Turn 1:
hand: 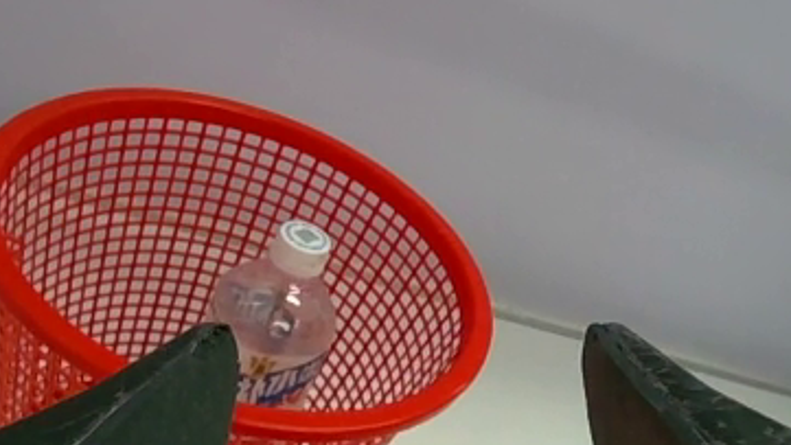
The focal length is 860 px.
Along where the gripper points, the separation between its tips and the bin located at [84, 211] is 8.9 inches.
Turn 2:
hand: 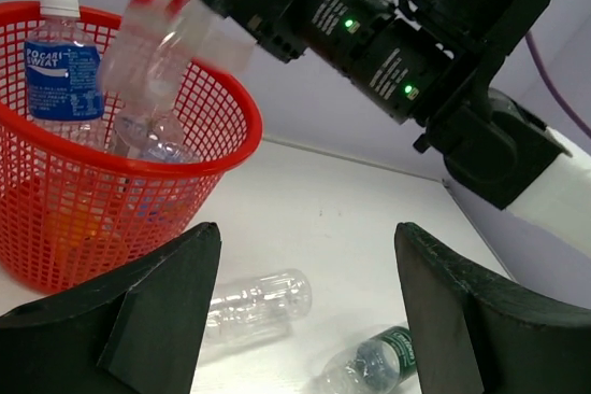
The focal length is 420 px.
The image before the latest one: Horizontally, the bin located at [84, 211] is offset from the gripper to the left.
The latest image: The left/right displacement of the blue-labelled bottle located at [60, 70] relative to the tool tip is 8.9 inches to the left.
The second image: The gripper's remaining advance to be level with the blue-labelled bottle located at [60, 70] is 9.0 inches.
